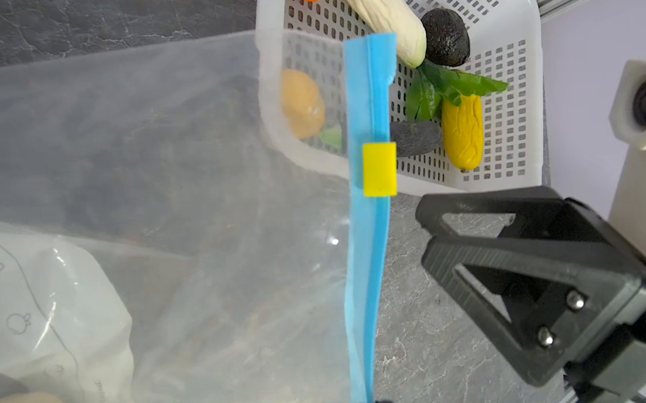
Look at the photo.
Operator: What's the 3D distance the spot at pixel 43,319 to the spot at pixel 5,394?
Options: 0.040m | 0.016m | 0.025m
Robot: 0.040m
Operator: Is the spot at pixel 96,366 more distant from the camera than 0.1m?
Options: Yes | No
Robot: Yes
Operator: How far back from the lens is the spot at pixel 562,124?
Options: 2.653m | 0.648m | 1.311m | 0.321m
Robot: 0.648m
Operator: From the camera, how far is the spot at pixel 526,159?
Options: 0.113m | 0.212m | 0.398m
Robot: 0.398m
